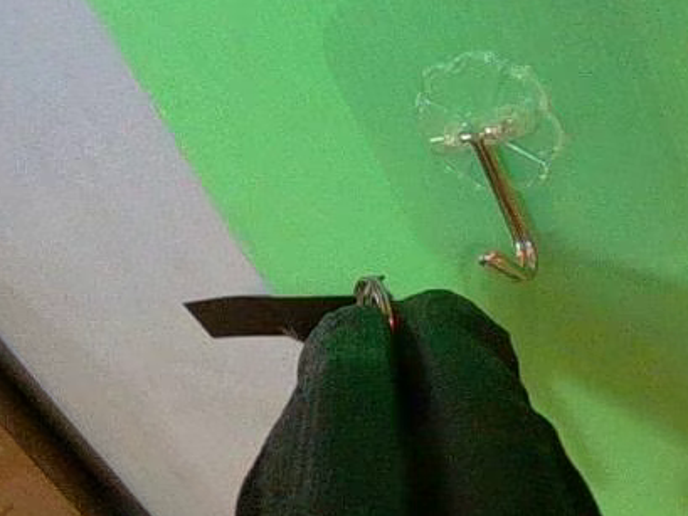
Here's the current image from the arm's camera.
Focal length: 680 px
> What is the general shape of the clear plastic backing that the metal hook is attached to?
Round with a scalloped edge
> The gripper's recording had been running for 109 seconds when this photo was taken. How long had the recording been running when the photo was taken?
It had been running for 109 seconds.
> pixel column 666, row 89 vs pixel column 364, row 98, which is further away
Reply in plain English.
Comparing pixel column 364, row 98 and pixel column 666, row 89, the more distant object is pixel column 364, row 98.
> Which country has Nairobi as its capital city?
Nairobi is the capital city of Kenya.
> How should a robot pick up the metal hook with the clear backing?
Grip it gently by the metal stem and avoid bending the thin clear backing.
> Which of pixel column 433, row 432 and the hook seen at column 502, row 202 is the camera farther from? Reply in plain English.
Between pixel column 433, row 432 and the hook seen at column 502, row 202, the one lying at greater depth is the hook seen at column 502, row 202.
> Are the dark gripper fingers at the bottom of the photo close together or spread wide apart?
Close together
